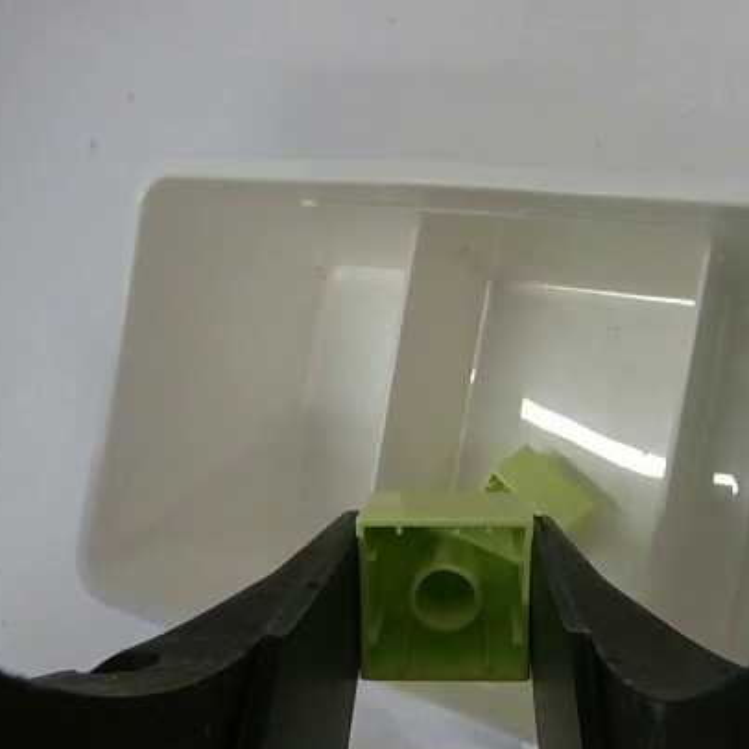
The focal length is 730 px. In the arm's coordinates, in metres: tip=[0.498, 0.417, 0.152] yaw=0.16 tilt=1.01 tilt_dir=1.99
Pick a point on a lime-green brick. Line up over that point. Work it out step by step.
Lime-green brick: pixel (445, 554)
Where the gripper would land: (447, 530)
Offset right in the image ≈ 0.009 m
Offset up in the image ≈ -0.003 m
Image right, in the arm's axes = (cos(yaw), sin(yaw)) = (cos(0.16), sin(0.16)) = (0.987, 0.159)
Image up, in the arm's axes = (-sin(yaw), cos(yaw)) = (-0.159, 0.987)
Move = offset right × image right + offset up × image up = 0.009 × (0.987, 0.159) + (-0.003) × (-0.159, 0.987) = (0.009, -0.002) m
New position = tip + move = (0.498, 0.417) + (0.009, -0.002) = (0.507, 0.415) m
Distance to move = √(0.009² + (-0.002)²) = 0.009 m
Lined up before moving (within 0.02 m)? 0.009 < 0.02, so yes
